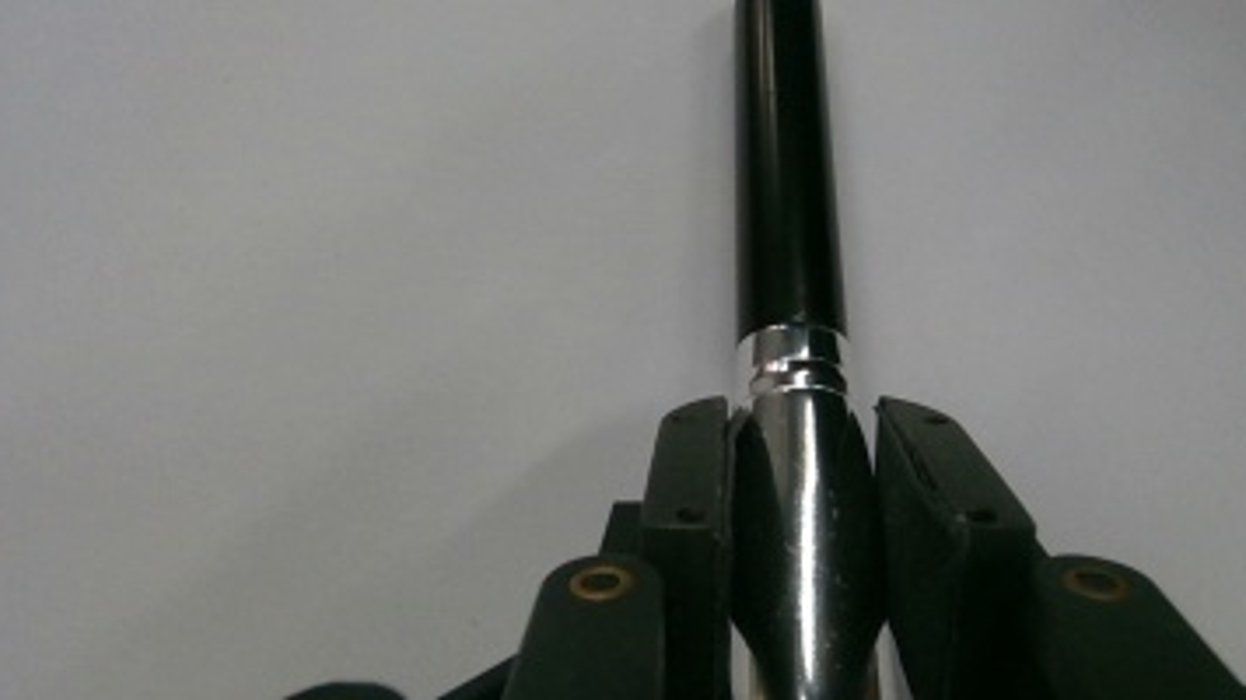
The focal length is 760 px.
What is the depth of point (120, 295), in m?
0.123
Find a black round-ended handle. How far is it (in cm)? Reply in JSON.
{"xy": [789, 218], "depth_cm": 9.8}
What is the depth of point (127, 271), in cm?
12.5
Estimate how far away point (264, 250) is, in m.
0.127
